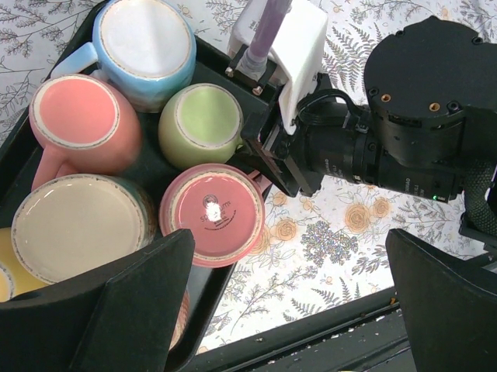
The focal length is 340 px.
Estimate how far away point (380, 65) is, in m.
0.164
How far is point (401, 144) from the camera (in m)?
0.178
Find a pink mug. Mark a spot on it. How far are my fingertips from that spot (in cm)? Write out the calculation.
Where the fingertips would meet: pixel (291, 231), depth ≈ 14.9 cm
Pink mug: pixel (211, 204), depth ≈ 27.2 cm
Ahead = object depth - fingertip depth = 27.2 - 14.9 = 12.3 cm
Right of the fingertips ≈ -6.7 cm
Down from the fingertips ≈ -0.6 cm
Total distance = sqrt(ahead^2 + right^2 + down^2) = sqrt(12.3^2 + (-6.7)^2 + (-0.6)^2) = 14.0 cm
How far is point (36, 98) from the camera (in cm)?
23.8
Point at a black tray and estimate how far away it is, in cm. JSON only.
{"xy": [1, 190], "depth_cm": 30.4}
